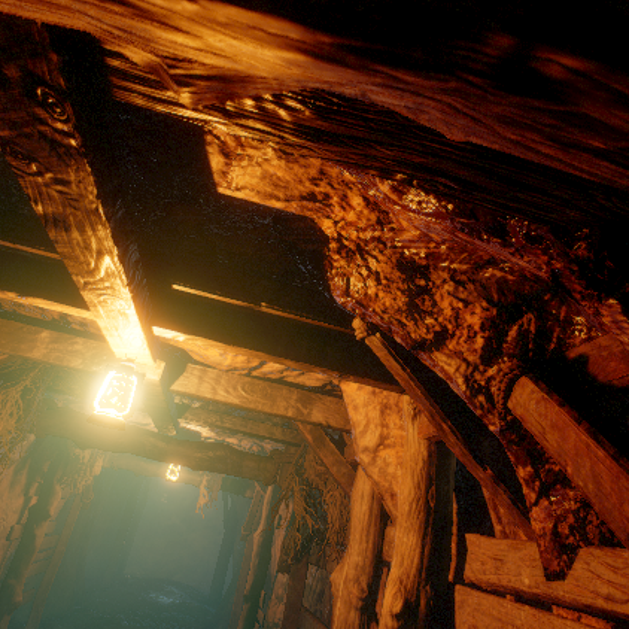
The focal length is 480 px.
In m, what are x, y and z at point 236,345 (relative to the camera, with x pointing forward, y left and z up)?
(2.91, 0.47, -0.18)

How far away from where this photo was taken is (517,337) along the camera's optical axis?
2.10m

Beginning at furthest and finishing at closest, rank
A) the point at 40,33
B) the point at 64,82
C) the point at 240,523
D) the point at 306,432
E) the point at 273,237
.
the point at 240,523 → the point at 306,432 → the point at 273,237 → the point at 64,82 → the point at 40,33

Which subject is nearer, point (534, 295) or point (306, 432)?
point (534, 295)

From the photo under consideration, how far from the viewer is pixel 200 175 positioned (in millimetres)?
2160

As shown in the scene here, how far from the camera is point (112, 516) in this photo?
19.1 meters

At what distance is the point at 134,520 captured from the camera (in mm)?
22202

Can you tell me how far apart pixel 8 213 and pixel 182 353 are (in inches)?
93.0

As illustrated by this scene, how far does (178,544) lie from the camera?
78.3 ft

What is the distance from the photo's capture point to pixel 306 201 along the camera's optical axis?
2199mm

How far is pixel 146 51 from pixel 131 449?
6621 millimetres

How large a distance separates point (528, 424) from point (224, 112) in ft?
5.04

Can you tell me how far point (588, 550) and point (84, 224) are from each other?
2.32 metres

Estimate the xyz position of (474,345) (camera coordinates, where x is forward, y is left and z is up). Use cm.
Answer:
(222, -74, -13)

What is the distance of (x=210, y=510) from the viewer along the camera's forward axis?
24646mm

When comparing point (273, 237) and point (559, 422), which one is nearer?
point (559, 422)

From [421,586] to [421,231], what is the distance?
2084 mm

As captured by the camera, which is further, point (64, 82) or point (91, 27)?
point (64, 82)

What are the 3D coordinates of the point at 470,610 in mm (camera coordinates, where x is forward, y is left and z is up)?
(2667, -837, -1576)

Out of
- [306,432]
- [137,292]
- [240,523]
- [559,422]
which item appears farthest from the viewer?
[240,523]

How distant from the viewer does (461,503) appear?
3324mm

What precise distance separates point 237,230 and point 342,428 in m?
2.59

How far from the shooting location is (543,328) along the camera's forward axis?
205 centimetres
